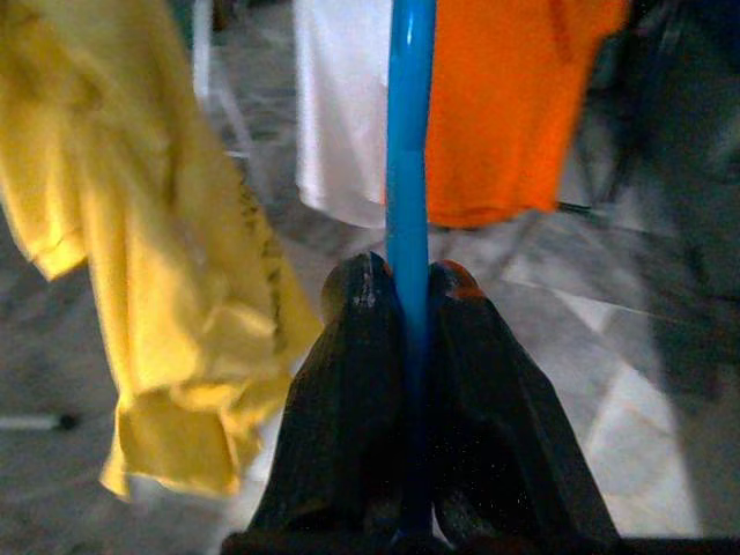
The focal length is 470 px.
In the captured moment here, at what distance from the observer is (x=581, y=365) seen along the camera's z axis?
895mm

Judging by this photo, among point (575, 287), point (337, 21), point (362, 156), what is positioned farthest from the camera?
point (575, 287)

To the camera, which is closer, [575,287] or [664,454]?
[664,454]

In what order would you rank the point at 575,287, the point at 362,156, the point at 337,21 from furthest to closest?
the point at 575,287, the point at 362,156, the point at 337,21

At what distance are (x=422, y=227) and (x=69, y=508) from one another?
100.0 centimetres

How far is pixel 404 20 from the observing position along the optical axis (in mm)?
76

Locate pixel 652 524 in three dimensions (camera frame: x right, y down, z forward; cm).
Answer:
(43.3, 39.4, 71.3)

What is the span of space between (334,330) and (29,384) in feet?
3.616

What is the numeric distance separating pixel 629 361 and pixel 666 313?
16.3 centimetres

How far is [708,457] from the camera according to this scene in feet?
2.553

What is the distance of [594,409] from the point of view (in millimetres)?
836

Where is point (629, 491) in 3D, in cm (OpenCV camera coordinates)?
(41.8, 36.2, 74.9)

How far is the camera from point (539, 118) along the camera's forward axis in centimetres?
75.6

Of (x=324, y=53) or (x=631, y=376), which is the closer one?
(x=324, y=53)

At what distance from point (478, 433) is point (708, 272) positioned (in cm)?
108.9

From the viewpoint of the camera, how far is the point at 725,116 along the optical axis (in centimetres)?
85.1

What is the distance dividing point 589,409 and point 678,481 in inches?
6.49

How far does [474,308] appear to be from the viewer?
0.239 feet

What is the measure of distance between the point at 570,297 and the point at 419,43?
3.387 feet

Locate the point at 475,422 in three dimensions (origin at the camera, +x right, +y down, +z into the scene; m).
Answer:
(0.013, 0.019, 0.057)

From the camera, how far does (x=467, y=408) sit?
0.058 m

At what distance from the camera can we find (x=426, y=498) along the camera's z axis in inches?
2.76
